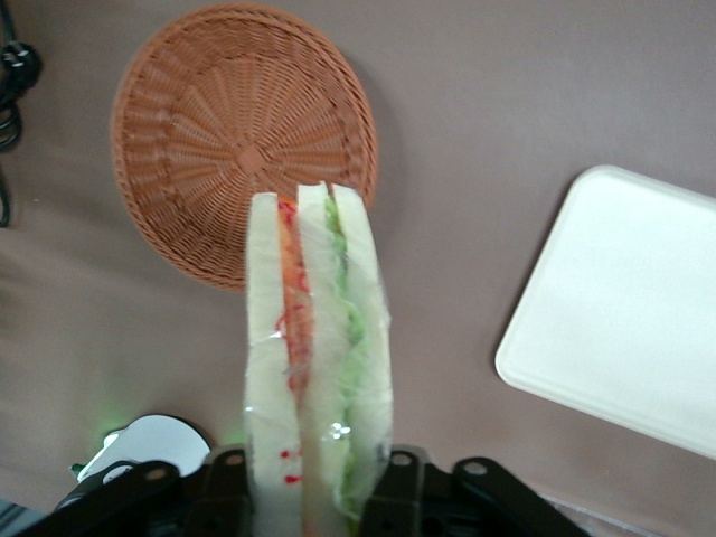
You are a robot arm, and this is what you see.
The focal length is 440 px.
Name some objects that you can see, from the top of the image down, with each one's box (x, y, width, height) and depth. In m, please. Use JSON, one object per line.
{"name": "brown wicker basket", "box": [112, 4, 265, 287], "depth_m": 0.480}
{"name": "white plastic tray", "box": [497, 167, 219, 292], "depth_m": 0.485}

